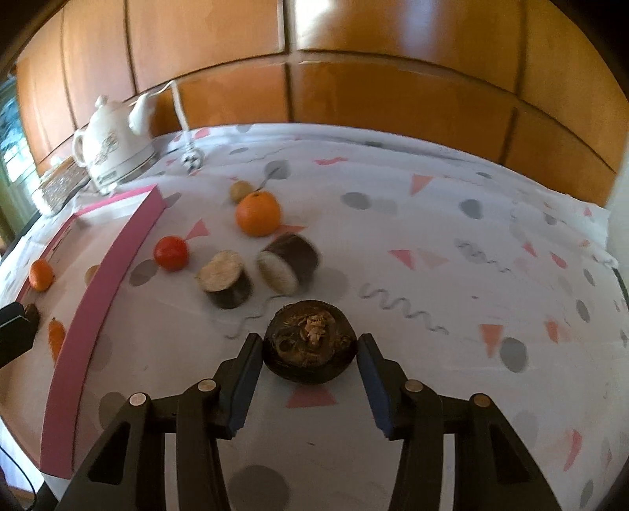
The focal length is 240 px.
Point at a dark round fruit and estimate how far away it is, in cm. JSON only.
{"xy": [309, 344], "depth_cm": 10.5}
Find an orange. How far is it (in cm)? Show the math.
Pixel: (258, 212)
Endpoints: (239, 226), (278, 203)
Size in pixels = √((278 − 239)² + (226 − 203)²) = 45 px
Actual size ≈ 3.8 cm
Distance = focal length × actual size / size in pixels = 240 × 3.8 / 45 = 20.3 cm
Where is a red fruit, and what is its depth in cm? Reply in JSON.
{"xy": [171, 256], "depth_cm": 16.6}
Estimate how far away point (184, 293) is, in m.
0.162
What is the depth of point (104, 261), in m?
0.141
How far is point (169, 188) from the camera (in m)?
0.260
